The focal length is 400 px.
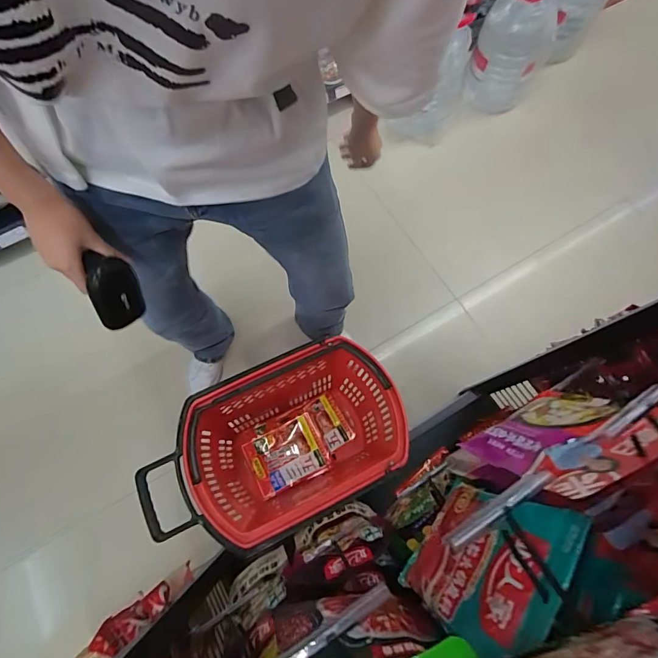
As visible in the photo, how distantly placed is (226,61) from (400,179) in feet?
4.851

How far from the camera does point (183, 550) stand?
116.5 centimetres

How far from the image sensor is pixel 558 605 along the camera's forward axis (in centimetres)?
35.1

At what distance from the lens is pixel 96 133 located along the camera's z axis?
0.391 meters

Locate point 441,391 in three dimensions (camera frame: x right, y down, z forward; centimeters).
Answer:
(37.0, 20.3, 135.1)

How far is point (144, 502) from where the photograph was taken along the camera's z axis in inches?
32.01

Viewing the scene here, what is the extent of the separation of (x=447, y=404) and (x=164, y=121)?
1.172m

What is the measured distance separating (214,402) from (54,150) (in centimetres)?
59.1

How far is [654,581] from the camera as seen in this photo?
373 mm

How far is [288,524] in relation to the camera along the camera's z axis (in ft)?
2.764

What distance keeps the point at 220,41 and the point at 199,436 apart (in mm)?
789

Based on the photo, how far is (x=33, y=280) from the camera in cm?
132.5

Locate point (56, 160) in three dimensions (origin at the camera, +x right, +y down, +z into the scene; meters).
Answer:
(-0.302, -0.186, 0.427)

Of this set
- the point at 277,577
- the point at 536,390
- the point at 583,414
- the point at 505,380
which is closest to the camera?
the point at 583,414

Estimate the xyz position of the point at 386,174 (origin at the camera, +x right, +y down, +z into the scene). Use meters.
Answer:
(0.232, -0.629, 1.619)

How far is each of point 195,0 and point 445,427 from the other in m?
1.253

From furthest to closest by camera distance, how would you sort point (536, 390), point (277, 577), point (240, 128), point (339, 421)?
point (339, 421), point (536, 390), point (277, 577), point (240, 128)

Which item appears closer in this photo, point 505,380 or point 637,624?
point 637,624

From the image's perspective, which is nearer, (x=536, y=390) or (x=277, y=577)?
(x=277, y=577)

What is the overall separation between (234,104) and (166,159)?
98 mm

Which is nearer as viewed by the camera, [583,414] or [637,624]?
[637,624]

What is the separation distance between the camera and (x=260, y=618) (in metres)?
0.661

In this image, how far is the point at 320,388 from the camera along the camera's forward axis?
117.3 centimetres
